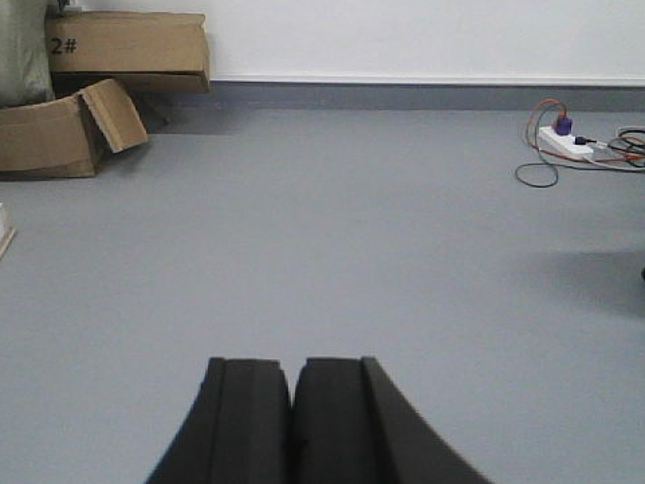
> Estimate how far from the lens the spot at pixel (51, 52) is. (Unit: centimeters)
Around 204.5 cm
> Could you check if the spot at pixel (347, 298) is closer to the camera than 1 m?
No
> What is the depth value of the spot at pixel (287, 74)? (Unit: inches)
Around 96.1 in
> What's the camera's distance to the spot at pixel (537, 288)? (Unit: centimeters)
Around 164.9 cm
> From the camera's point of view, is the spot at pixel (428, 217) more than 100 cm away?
Yes
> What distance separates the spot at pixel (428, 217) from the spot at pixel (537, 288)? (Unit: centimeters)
Around 38.3 cm
